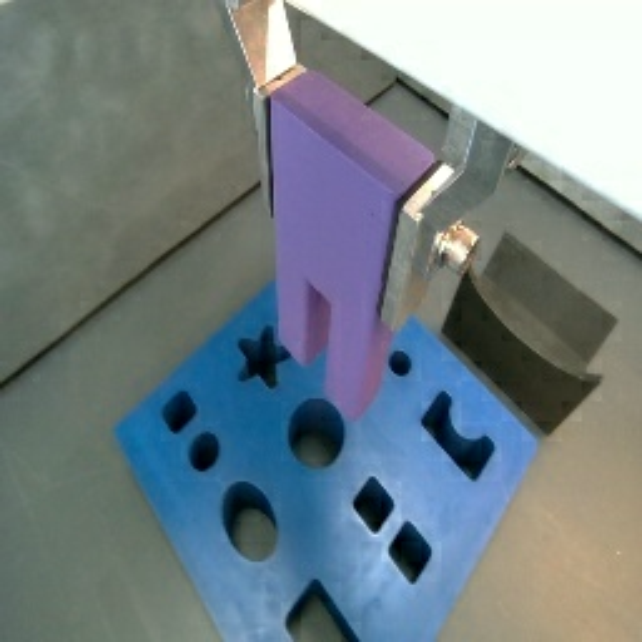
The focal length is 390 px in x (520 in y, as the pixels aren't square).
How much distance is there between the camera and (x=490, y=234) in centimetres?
45.5

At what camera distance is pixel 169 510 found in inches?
10.43

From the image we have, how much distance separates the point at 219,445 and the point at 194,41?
32.5 cm

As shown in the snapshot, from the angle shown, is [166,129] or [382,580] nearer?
[382,580]

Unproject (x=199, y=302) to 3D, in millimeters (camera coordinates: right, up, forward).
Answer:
(-117, 17, 402)

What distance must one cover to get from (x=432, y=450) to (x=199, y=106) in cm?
35.4

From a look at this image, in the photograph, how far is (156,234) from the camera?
0.41 metres

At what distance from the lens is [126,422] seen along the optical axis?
0.957 ft

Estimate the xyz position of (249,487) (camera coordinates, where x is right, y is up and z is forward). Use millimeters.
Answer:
(-46, -89, 282)

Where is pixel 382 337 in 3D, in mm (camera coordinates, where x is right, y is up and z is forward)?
(27, -4, 155)

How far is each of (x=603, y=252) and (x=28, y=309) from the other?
0.60 meters

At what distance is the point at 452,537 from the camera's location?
262mm

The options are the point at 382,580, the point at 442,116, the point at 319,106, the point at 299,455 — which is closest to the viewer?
the point at 319,106

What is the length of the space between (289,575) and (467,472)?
15.9 centimetres

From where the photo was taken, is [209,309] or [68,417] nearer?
[68,417]

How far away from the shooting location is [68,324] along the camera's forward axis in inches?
14.86

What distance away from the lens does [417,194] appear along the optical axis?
0.11 meters

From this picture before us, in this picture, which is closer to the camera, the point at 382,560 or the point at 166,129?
the point at 382,560

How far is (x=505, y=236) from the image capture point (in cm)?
40.8

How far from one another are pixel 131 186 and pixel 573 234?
49.5 cm

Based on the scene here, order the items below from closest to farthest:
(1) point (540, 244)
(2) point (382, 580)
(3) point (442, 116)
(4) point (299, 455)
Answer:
(2) point (382, 580), (4) point (299, 455), (1) point (540, 244), (3) point (442, 116)

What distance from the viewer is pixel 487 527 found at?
266 millimetres

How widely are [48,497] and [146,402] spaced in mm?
107
